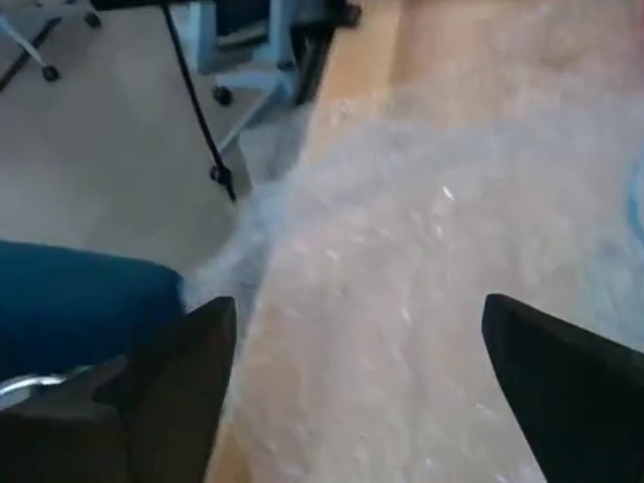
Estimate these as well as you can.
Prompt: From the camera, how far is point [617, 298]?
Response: 208 millimetres.

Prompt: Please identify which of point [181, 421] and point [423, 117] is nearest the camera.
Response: Point [181, 421].

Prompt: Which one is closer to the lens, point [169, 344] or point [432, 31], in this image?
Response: Point [169, 344].

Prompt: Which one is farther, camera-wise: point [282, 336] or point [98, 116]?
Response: Point [98, 116].

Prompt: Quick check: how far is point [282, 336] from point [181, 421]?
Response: 159 millimetres.

